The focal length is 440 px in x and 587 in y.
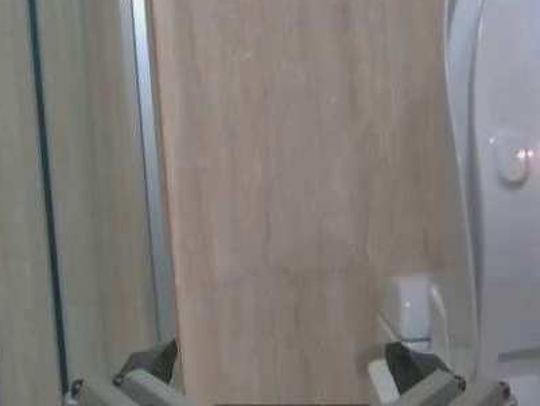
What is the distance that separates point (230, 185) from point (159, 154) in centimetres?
14.2

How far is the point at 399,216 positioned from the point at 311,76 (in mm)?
262

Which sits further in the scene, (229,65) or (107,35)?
(229,65)

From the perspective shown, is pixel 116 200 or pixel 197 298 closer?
pixel 116 200

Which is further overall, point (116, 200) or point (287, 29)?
point (287, 29)

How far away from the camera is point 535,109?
1.564 feet

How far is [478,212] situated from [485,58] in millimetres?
133

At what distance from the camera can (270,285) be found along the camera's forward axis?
818 millimetres

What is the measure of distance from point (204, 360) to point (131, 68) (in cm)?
42.1

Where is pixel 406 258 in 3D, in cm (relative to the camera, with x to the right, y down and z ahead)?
(26.0, 7.9, 84.1)

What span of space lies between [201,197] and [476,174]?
0.501m

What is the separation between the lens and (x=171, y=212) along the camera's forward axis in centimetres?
82.9

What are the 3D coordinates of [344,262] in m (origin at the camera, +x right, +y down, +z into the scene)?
(0.140, 0.084, 0.834)

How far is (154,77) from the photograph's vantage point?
0.836 metres

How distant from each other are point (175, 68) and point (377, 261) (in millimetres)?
476

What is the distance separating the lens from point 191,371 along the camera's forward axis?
0.804 meters

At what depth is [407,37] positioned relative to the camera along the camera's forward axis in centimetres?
84.5

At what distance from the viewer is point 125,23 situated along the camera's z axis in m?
0.785

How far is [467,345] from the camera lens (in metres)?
0.481

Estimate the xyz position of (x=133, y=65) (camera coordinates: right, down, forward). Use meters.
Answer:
(-0.247, -0.187, 0.795)

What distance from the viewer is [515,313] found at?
444 millimetres
